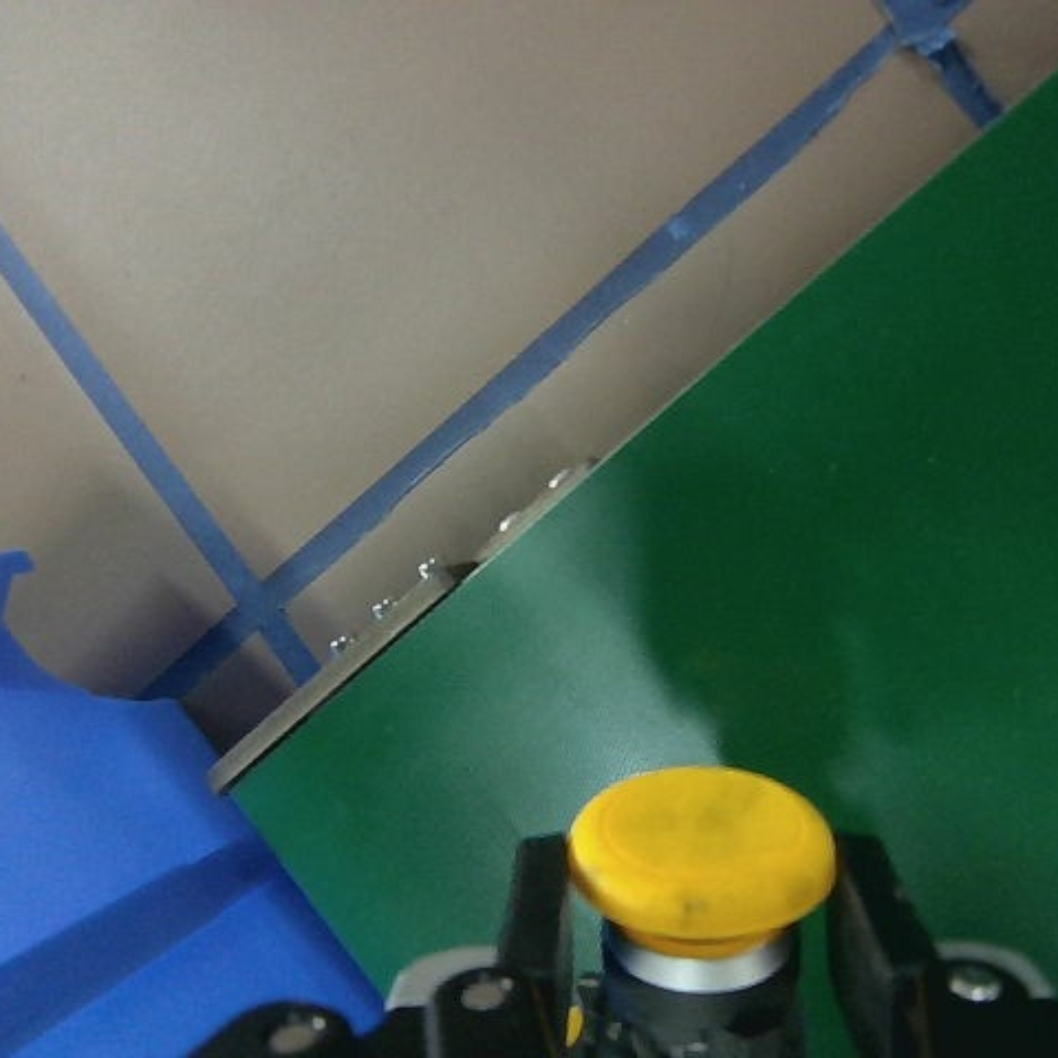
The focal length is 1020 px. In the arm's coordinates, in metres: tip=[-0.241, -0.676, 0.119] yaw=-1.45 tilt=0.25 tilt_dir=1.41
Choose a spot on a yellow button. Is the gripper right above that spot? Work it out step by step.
Yellow button: pixel (702, 860)
Spot straight below the gripper: (695, 898)
Error right in the picture ≈ 0.004 m
Error up in the picture ≈ 0.013 m
Picture right, in the arm's axes = (cos(yaw), sin(yaw)) = (cos(-1.45), sin(-1.45)) = (0.121, -0.993)
Picture up, in the arm's axes = (-sin(yaw), cos(yaw)) = (0.993, 0.121)
Move = error right × picture right + error up × picture up = 0.004 × (0.121, -0.993) + 0.013 × (0.993, 0.121) = (0.013, -0.002) m
New position = tip + move = (-0.241, -0.676) + (0.013, -0.002) = (-0.228, -0.678) m
Distance to move = √(0.013² + (-0.002)²) = 0.013 m
Lined up (within 0.02 m)? 0.013 < 0.02, so yes
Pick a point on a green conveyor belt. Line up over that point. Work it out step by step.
Green conveyor belt: pixel (955, 563)
Spot straight below the gripper: (695, 898)
Error right in the picture ≈ 0.043 m
Error up in the picture ≈ 0.049 m
Picture right, in the arm's axes = (cos(yaw), sin(yaw)) = (cos(-1.45), sin(-1.45)) = (0.121, -0.993)
Picture up, in the arm's axes = (-sin(yaw), cos(yaw)) = (0.993, 0.121)
Move = error right × picture right + error up × picture up = 0.043 × (0.121, -0.993) + 0.049 × (0.993, 0.121) = (0.054, -0.037) m
New position = tip + move = (-0.241, -0.676) + (0.054, -0.037) = (-0.187, -0.713) m
Distance to move = √(0.054² + (-0.037)²) = 0.065 m
Lined up to begin with (within 0.02 m)? 0.065 ≥ 0.02, so no
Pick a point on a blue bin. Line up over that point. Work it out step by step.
Blue bin: pixel (98, 909)
Spot straight below the gripper: (695, 898)
Error right in the picture ≈ -0.137 m
Error up in the picture ≈ -0.026 m
Picture right, in the arm's axes = (cos(yaw), sin(yaw)) = (cos(-1.45), sin(-1.45)) = (0.121, -0.993)
Picture up, in the arm's axes = (-sin(yaw), cos(yaw)) = (0.993, 0.121)
Move = error right × picture right + error up × picture up = -0.137 × (0.121, -0.993) + (-0.026) × (0.993, 0.121) = (-0.042, 0.133) m
New position = tip + move = (-0.241, -0.676) + (-0.042, 0.133) = (-0.283, -0.543) m
Distance to move = √((-0.042)² + 0.133²) = 0.139 m
Lined up to begin with (within 0.02 m)? 0.139 ≥ 0.02, so no
